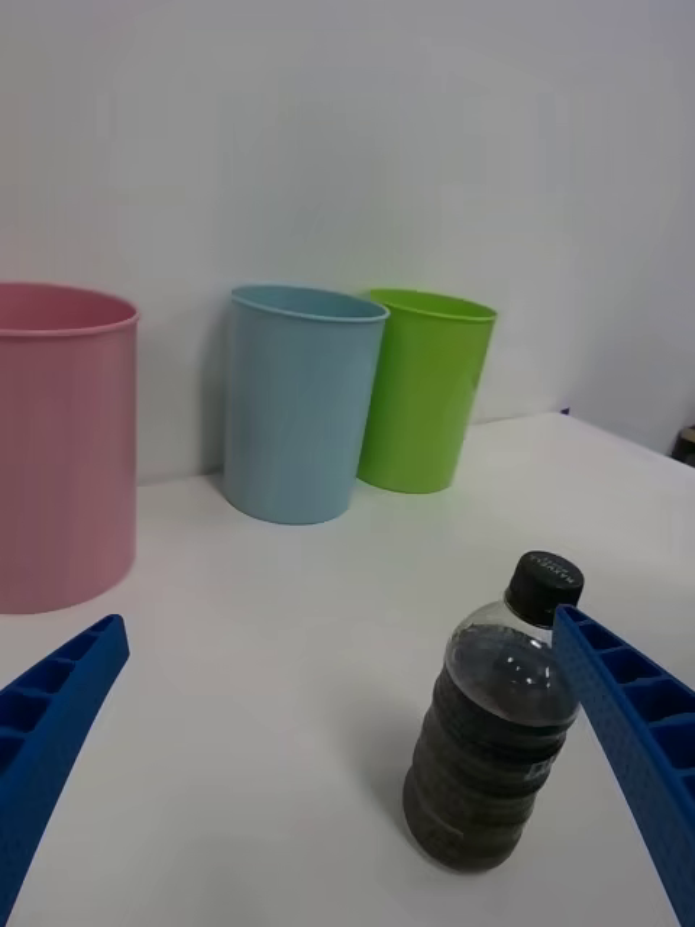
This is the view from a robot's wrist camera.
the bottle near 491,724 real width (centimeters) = 6.5
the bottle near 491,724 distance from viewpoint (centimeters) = 26.3
